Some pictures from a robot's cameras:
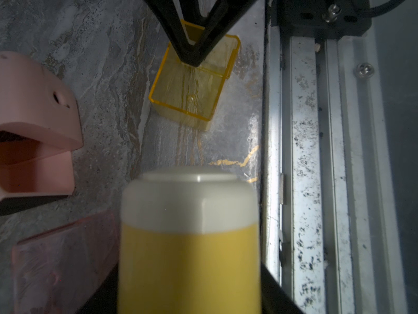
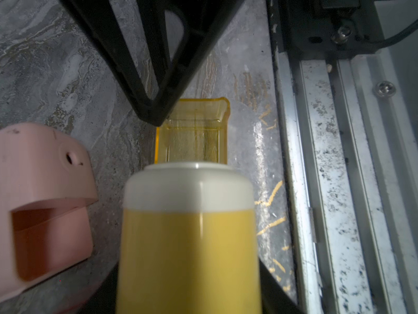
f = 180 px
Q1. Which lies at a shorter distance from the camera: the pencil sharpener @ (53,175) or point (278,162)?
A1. The pencil sharpener @ (53,175)

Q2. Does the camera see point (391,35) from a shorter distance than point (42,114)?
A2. No

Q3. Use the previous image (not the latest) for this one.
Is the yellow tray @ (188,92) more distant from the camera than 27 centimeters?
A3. No

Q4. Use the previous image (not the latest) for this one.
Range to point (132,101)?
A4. 13 centimeters

